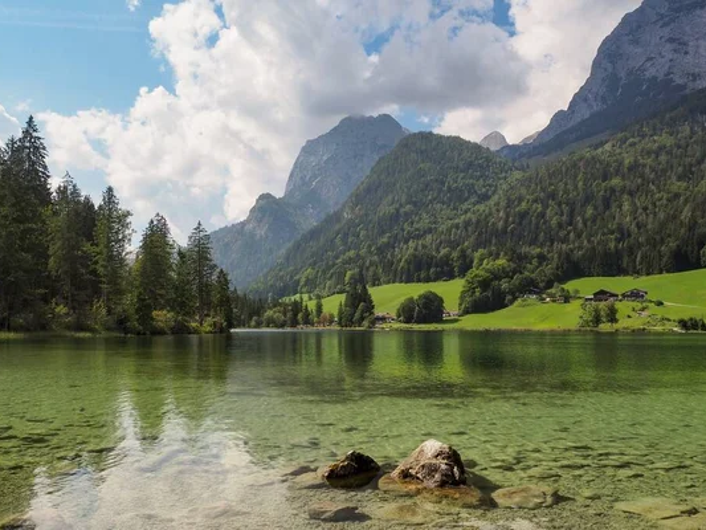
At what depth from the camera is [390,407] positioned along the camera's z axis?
103 feet

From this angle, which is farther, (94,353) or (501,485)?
(94,353)

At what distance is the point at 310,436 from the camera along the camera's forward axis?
23275 millimetres

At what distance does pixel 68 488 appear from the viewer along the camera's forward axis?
15.2 metres

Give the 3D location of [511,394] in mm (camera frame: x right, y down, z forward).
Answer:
(11035, 9016, 37607)

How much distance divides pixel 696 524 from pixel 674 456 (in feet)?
27.1

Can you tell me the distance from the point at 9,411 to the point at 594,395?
35774 mm

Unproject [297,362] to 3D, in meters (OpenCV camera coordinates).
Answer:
(-6.67, 11.67, 63.72)

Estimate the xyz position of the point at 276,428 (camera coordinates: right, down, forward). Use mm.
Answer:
(-3586, 7635, 24815)

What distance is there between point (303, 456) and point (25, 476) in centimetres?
905

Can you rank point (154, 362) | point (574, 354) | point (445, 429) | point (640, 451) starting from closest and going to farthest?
point (640, 451) < point (445, 429) < point (154, 362) < point (574, 354)

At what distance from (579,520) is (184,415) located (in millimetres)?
20060

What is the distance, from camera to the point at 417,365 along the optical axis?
201 ft

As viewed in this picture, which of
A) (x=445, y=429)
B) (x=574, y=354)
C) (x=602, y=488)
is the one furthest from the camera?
(x=574, y=354)

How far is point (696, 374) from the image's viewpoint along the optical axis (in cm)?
5195

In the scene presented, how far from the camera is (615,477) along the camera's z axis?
690 inches

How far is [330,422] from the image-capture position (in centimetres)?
2661

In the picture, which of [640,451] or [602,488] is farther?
[640,451]

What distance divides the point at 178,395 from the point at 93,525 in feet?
73.8

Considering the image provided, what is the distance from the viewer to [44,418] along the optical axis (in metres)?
25.6

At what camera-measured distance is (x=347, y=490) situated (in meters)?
15.6

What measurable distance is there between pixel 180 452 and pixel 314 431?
650cm

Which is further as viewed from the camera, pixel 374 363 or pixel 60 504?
pixel 374 363
